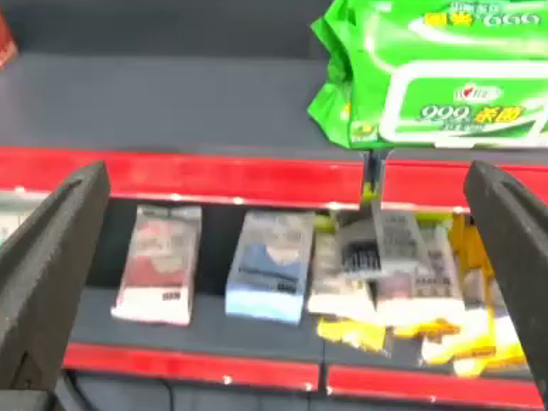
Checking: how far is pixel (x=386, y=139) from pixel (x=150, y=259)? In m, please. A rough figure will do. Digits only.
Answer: 0.53
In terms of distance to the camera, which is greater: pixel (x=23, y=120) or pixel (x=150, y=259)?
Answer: pixel (x=150, y=259)
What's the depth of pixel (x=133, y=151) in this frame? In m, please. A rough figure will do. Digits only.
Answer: 0.37
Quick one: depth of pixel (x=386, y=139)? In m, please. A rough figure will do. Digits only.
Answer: 0.36
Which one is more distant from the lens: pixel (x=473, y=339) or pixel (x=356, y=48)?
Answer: pixel (x=473, y=339)
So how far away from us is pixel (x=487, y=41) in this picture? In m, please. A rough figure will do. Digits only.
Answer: 0.30
